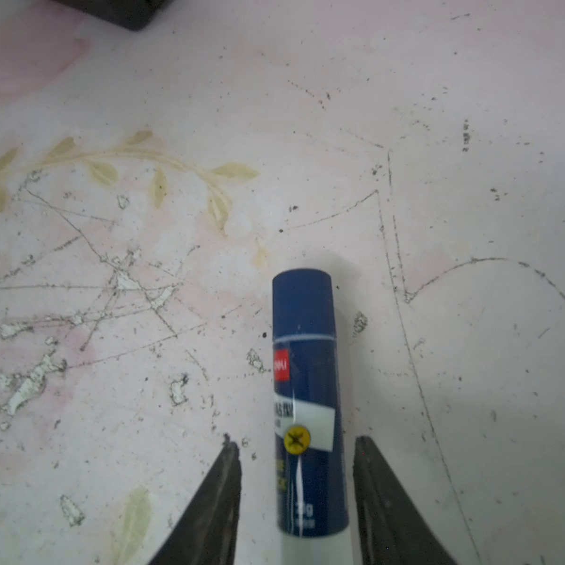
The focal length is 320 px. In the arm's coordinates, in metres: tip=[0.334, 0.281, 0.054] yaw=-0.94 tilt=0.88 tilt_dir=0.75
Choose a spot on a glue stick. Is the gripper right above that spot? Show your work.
Glue stick: pixel (303, 391)
Spot straight below the gripper: (301, 453)
Gap right in the image ≈ 0.001 m
Gap up in the image ≈ 0.018 m
Image right, in the arm's axes = (cos(yaw), sin(yaw)) = (cos(-0.94), sin(-0.94)) = (0.590, -0.808)
Image up, in the arm's axes = (-sin(yaw), cos(yaw)) = (0.808, 0.590)
Move = gap right × image right + gap up × image up = 0.001 × (0.590, -0.808) + 0.018 × (0.808, 0.590) = (0.015, 0.010) m
Goal = tip + move = (0.334, 0.281) + (0.015, 0.010) = (0.349, 0.291) m
Distance to move = √(0.015² + 0.010²) = 0.018 m
Lined up (within 0.02 m)? 0.018 < 0.02, so yes
